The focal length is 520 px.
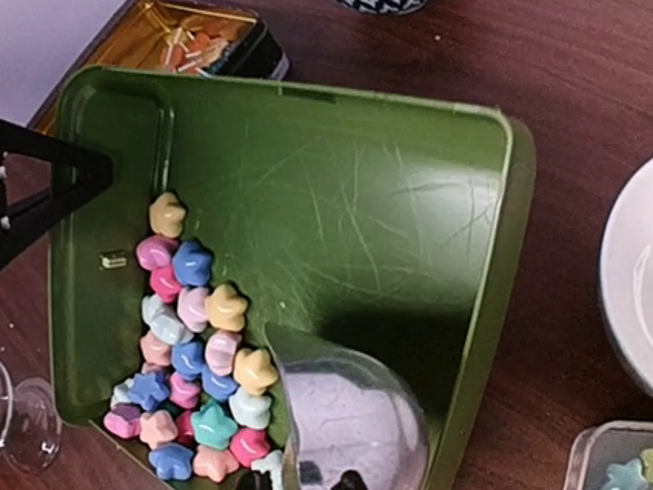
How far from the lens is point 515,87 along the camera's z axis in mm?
307

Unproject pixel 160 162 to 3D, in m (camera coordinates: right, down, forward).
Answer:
(-0.087, -0.043, 0.263)

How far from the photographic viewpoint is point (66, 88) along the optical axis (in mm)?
214

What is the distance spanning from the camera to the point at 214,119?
0.243 meters

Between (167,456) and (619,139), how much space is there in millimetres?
300

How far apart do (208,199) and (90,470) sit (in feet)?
0.690

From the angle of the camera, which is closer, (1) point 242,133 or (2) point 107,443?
(1) point 242,133

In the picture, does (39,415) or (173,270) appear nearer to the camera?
(173,270)

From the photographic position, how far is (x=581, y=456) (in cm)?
18.1

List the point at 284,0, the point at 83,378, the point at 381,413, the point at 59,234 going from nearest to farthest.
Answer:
1. the point at 381,413
2. the point at 59,234
3. the point at 83,378
4. the point at 284,0

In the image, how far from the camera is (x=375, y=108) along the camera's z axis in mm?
177

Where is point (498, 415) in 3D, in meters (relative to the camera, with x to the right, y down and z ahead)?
(0.084, 0.084, 0.239)

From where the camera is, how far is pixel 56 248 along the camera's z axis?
0.759 ft

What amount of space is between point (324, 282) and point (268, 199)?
4.5cm

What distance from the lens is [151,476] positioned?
291mm

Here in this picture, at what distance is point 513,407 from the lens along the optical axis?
23.7 cm

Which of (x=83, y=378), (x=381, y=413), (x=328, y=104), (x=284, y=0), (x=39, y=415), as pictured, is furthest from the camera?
(x=284, y=0)

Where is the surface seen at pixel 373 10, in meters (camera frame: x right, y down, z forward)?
(0.034, -0.160, 0.333)

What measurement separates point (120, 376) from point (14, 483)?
0.170 meters

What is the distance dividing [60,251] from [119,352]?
70mm

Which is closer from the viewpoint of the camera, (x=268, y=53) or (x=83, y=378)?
(x=83, y=378)

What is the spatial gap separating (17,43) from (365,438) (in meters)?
0.608

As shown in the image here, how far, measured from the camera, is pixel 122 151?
0.800 feet
